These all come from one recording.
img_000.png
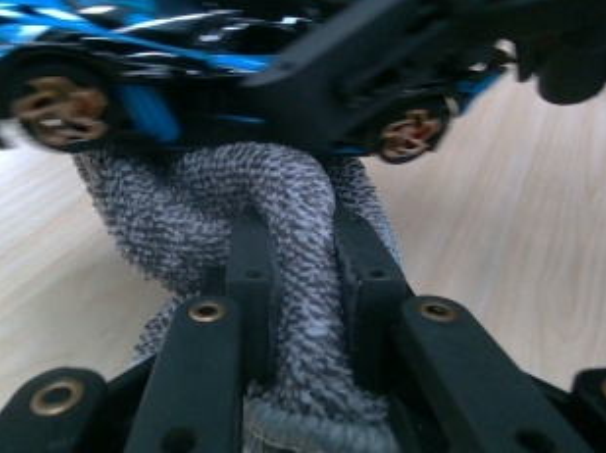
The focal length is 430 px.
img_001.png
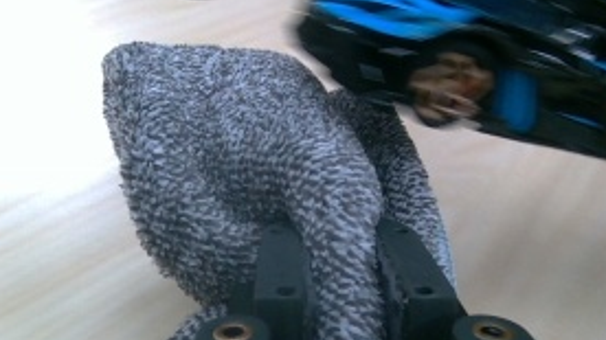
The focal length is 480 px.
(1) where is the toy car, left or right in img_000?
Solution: left
